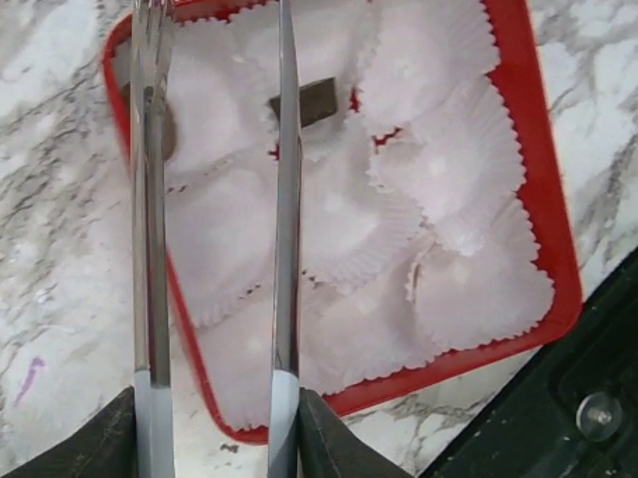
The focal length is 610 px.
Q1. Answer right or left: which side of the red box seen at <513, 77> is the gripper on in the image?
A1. left

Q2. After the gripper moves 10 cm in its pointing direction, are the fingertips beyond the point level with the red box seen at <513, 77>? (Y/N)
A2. N

